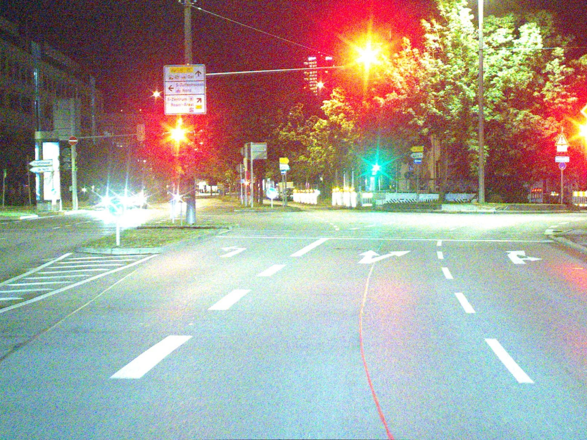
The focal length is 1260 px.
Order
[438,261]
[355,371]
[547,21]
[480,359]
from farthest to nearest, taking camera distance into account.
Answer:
[547,21], [438,261], [480,359], [355,371]

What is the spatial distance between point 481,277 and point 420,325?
7.89 meters

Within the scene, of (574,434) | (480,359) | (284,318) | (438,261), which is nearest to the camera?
(574,434)

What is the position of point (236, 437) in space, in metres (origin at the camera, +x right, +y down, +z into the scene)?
(-0.36, 1.35, 7.82)

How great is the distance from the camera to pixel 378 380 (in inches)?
406

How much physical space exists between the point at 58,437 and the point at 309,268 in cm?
1614

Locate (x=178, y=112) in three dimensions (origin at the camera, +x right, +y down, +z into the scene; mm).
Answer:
(-4102, -3814, 44921)

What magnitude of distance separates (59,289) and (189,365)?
811 centimetres

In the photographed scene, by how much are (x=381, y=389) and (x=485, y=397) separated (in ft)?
2.65

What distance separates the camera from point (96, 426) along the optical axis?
26.6ft

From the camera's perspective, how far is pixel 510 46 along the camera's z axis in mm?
77809

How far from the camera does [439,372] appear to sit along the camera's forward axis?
35.2 ft

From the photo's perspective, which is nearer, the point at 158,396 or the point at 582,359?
the point at 158,396

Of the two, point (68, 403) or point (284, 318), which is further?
point (284, 318)

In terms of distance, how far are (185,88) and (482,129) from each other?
3639 cm

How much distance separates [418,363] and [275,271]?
11997mm

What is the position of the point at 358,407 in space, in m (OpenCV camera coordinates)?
(0.46, 1.32, 8.91)

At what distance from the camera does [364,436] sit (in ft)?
26.1

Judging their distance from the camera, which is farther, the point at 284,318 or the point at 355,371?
the point at 284,318

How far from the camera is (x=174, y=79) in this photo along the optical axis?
46.8m

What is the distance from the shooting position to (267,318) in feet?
49.0

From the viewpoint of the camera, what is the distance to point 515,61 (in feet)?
242

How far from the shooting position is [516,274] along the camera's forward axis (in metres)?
23.0
